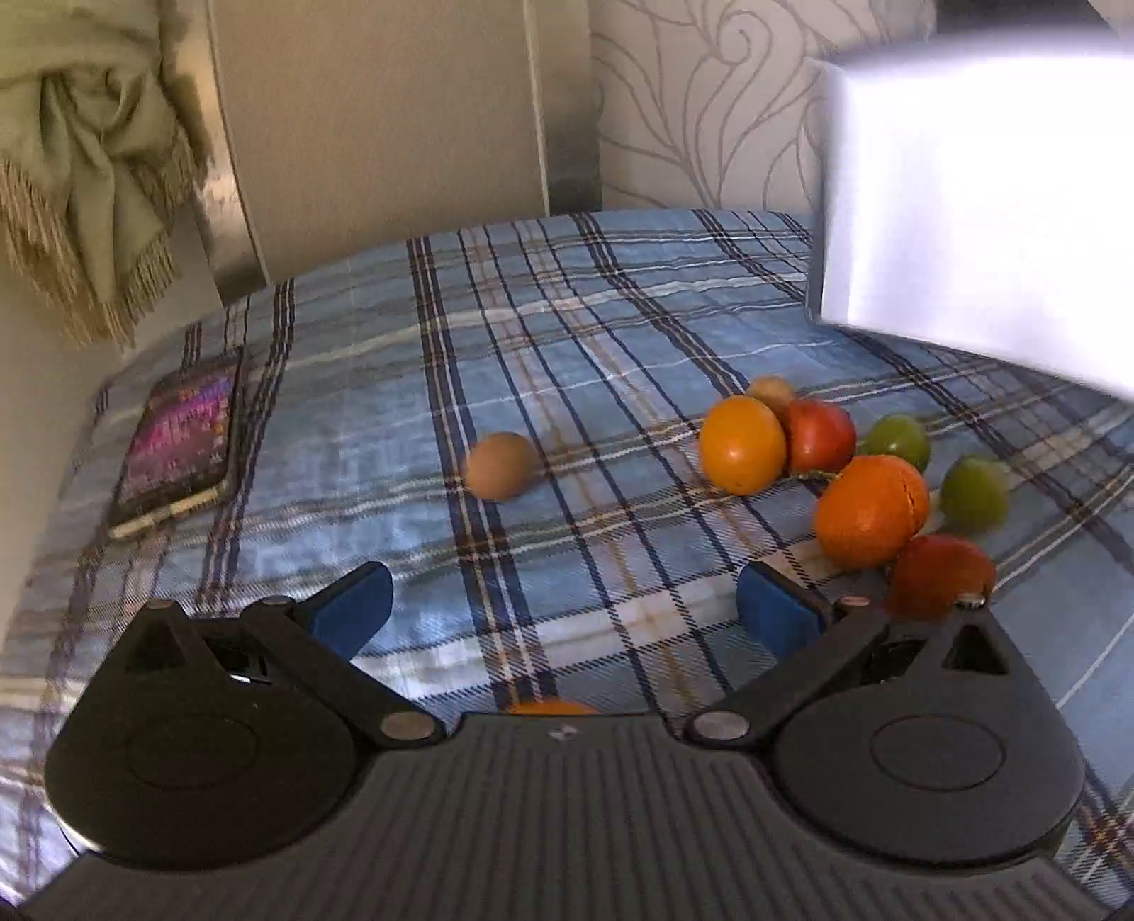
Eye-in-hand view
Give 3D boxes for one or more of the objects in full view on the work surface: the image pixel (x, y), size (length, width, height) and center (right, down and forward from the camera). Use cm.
orange fruit: [864, 518], [3.6, 2.3, 3.3], [9.4, 2.1, 14.6] cm
brown egg: [500, 466], [2.6, 1.6, 1.9], [-2.3, 0.4, 18.8] cm

